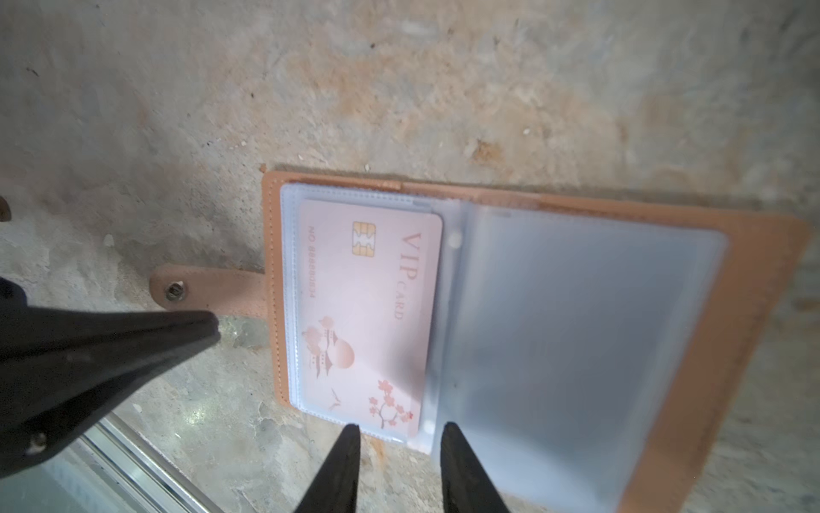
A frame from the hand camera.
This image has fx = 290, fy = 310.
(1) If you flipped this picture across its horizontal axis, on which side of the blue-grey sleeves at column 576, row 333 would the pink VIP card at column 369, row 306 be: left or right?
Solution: left
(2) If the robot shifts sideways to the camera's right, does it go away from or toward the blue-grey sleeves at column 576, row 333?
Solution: toward
